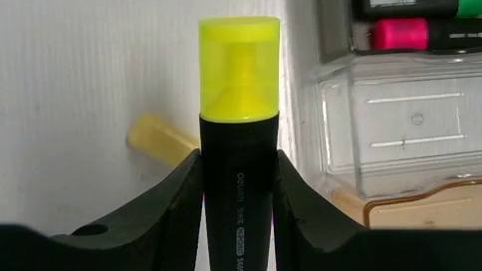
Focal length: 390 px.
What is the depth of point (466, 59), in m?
0.259
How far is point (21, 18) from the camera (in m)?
0.250
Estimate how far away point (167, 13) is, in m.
0.265
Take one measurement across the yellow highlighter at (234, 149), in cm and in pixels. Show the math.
True span ≈ 2.6 cm
Edge pixels: (202, 149), (276, 149)
Span in the image = 276 - 202 = 74 px
